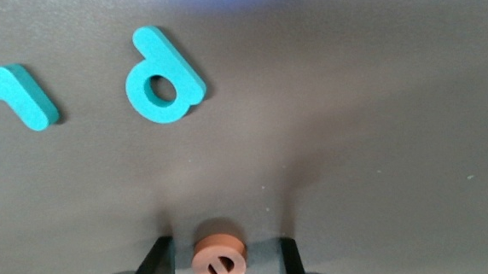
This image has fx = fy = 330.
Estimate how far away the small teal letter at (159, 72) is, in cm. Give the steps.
True size ≈ 2.5 cm
Opposite edges: (129, 99), (180, 55)
Size in pixels = √((180 - 129)² + (99 - 55)²) = 67 px
Depth = focal length × true size / size in pixels = 330 × 2.5 / 67 = 12.3 cm
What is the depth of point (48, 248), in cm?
15.4
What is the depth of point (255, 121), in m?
0.130
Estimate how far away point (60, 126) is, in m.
0.130
